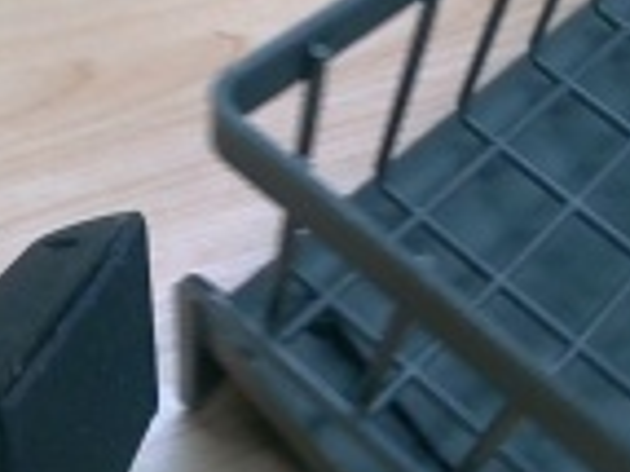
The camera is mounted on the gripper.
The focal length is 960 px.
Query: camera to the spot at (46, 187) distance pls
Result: Around 9.2 in.
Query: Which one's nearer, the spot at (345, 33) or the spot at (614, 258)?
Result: The spot at (345, 33).
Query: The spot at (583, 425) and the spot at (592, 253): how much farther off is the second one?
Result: Around 4.3 in.
